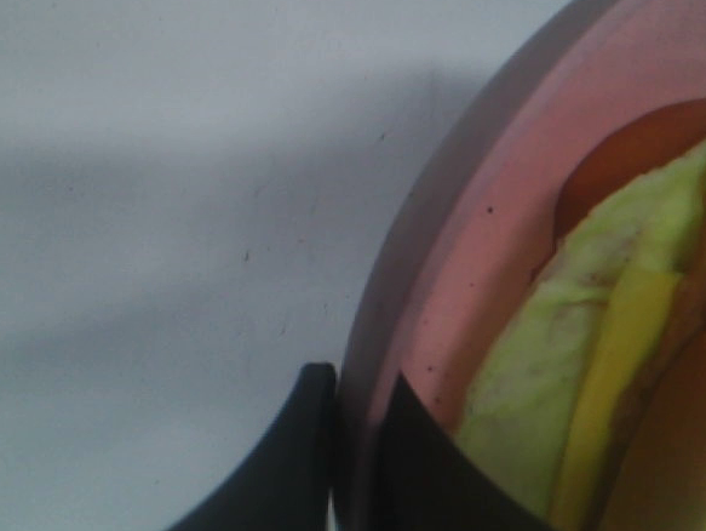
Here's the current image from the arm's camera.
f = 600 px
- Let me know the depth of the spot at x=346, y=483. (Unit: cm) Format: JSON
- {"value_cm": 9.6}
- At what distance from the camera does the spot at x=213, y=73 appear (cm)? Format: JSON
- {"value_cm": 23.1}
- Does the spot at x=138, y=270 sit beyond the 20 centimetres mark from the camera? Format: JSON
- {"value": true}
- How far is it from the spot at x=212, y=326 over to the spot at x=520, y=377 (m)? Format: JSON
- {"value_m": 0.176}
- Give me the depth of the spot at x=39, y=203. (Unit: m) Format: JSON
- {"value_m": 0.218}
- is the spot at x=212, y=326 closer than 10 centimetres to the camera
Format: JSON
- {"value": false}
